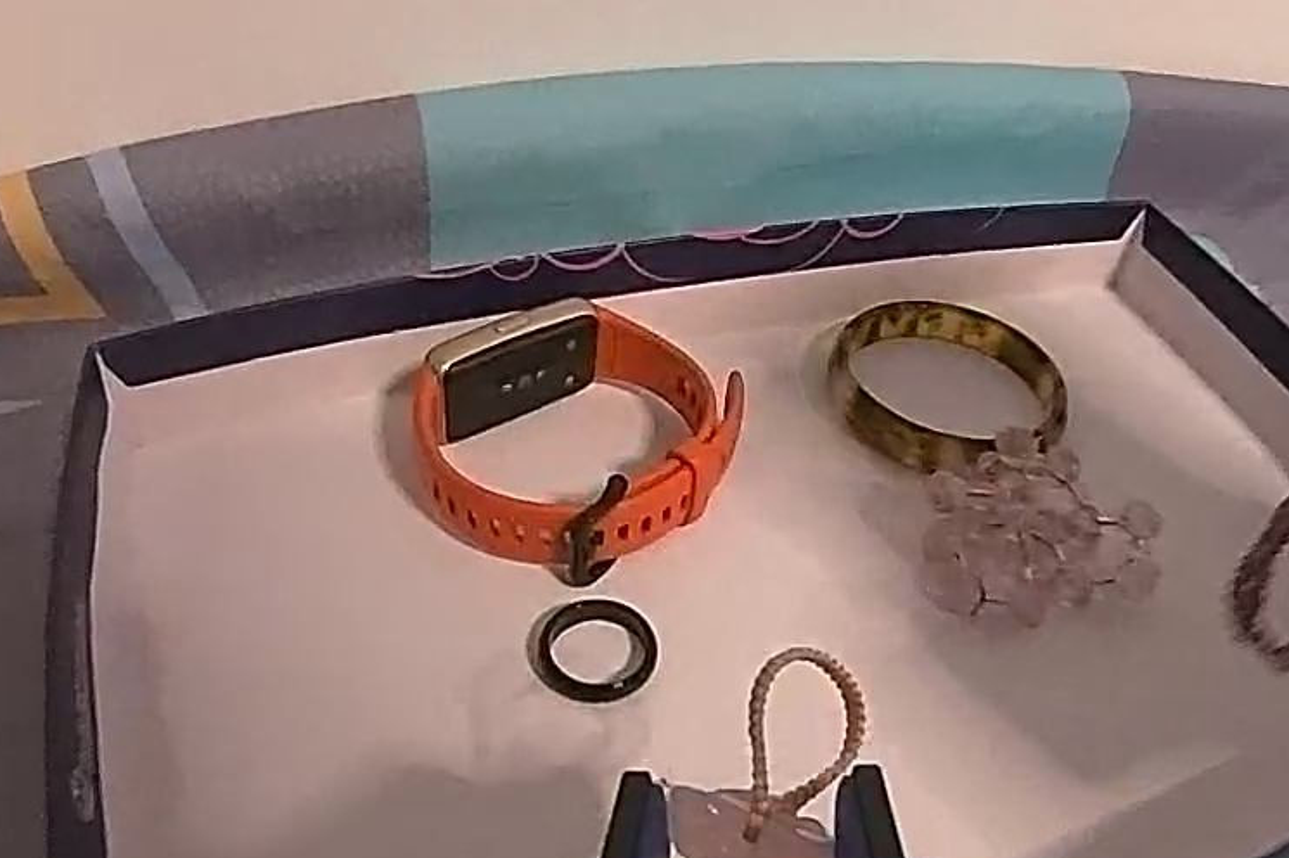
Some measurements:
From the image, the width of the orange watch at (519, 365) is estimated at 7 cm.
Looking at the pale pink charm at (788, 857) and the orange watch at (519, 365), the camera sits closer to the pale pink charm.
